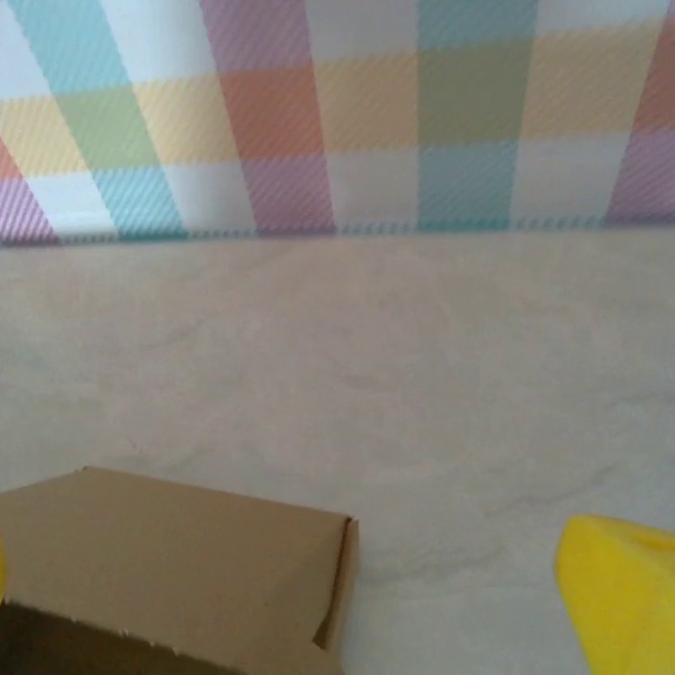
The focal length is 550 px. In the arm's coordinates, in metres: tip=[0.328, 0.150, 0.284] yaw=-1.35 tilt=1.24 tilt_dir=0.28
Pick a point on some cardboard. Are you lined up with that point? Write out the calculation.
Cardboard: at (142, 575)
Going straight down, the gripper lands: below the picture
Gap right in the picture ≈ -0.077 m
Gap up in the picture ≈ 0.047 m
Picture right, in the arm's axes = (cos(yaw), sin(yaw)) = (cos(-1.35), sin(-1.35)) = (0.219, -0.976)
Picture up, in the arm's axes = (-sin(yaw), cos(yaw)) = (0.976, 0.219)
Move = gap right * picture right + gap up * picture up = -0.077 * (0.219, -0.976) + 0.047 * (0.976, 0.219) = (0.029, 0.085) m
Target = tip + move = (0.328, 0.150) + (0.029, 0.085) = (0.357, 0.235) m
Length of the move = sqrt(0.029^2 + 0.085^2) = 0.090 m
Lined up (within 0.02 m)? 0.090 >= 0.02, so no
